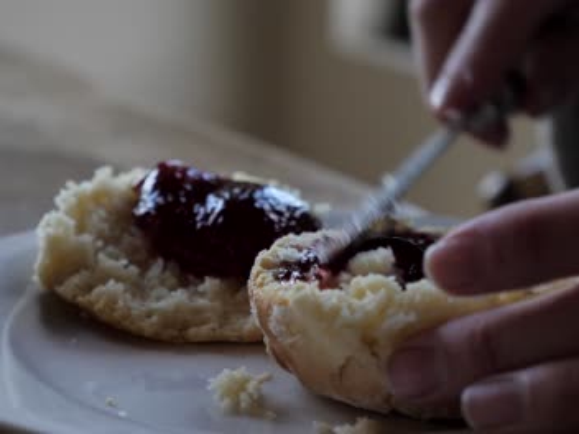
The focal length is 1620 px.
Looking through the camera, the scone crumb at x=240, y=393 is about 12.6 inches away.
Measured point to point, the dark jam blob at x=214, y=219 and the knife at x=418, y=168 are 2.2 inches apart.
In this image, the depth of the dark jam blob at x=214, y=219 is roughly 14.3 inches.
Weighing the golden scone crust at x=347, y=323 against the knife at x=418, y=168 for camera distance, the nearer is the golden scone crust.
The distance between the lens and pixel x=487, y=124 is 19.6 inches.
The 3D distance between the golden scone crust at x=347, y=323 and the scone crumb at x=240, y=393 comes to 1.0 inches.
